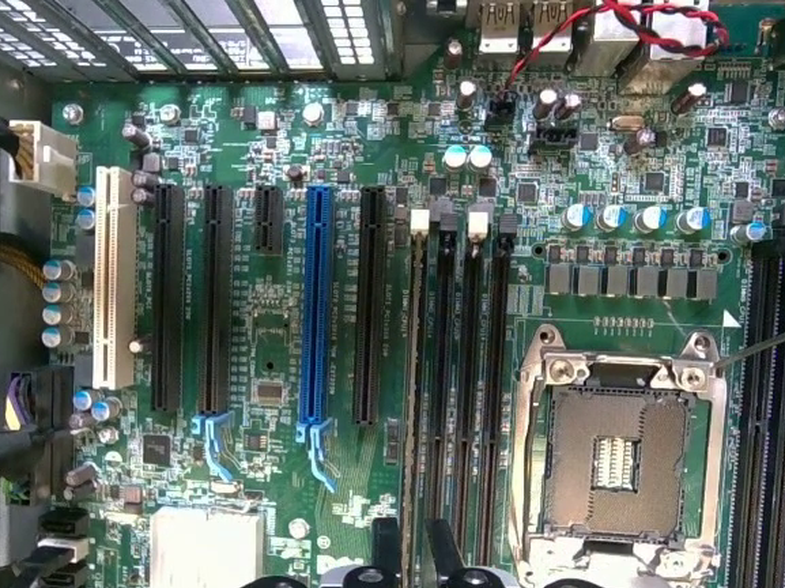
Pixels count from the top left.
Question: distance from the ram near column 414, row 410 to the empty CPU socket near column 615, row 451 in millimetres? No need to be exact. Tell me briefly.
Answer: Somewhere around 78 mm.

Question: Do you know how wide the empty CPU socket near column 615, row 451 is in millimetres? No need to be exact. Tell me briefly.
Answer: Roughly 49 mm.

